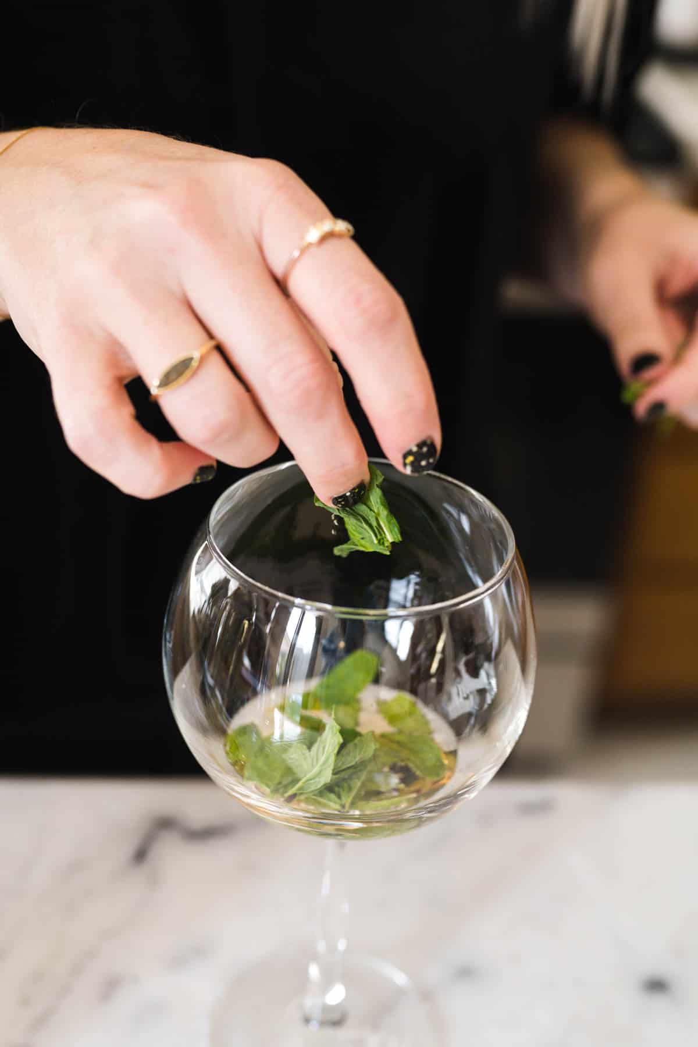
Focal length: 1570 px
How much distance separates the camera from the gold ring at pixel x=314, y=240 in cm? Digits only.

37.4

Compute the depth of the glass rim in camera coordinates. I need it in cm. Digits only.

37.8

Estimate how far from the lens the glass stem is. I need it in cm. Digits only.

46.6

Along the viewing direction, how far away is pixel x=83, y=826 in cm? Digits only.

51.2

